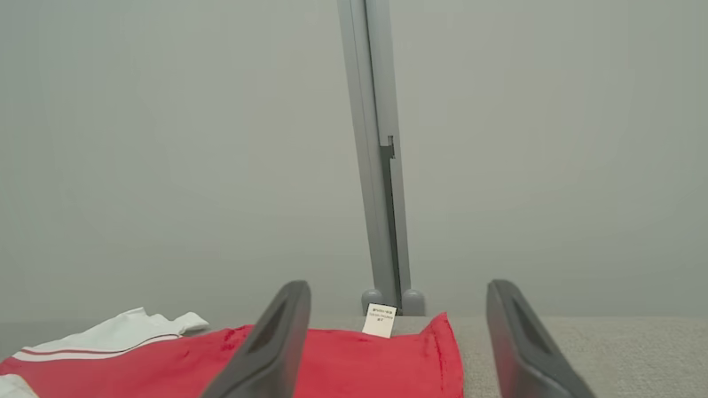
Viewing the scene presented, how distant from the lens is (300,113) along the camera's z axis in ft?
2.285

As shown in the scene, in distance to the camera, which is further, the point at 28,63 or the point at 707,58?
the point at 28,63

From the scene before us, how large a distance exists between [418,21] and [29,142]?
0.704 m

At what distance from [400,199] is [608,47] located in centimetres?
34.9

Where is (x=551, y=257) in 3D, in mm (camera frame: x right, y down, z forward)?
(306, 90, 654)

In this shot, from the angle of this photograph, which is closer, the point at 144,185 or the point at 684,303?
the point at 684,303

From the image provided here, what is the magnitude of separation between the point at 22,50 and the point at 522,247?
872 mm

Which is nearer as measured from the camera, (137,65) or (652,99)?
(652,99)

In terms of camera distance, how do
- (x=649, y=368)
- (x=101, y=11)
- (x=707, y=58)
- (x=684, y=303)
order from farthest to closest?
(x=101, y=11)
(x=684, y=303)
(x=707, y=58)
(x=649, y=368)

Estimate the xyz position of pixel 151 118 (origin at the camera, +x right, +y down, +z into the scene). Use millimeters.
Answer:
(-328, -129, 758)

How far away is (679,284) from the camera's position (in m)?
0.613

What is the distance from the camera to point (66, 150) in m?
0.811

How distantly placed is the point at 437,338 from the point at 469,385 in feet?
0.169

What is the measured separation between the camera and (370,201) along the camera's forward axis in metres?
0.709

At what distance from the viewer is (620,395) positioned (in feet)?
0.869

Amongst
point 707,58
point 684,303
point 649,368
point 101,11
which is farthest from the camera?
point 101,11

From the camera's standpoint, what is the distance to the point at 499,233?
666 mm

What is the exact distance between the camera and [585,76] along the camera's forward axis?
58.5 centimetres

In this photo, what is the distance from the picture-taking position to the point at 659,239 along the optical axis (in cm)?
60.6

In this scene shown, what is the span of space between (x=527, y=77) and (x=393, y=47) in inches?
7.49

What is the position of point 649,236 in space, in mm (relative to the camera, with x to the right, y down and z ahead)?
(435, 53, 609)

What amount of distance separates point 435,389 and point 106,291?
806 mm

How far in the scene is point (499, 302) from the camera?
9.2 centimetres
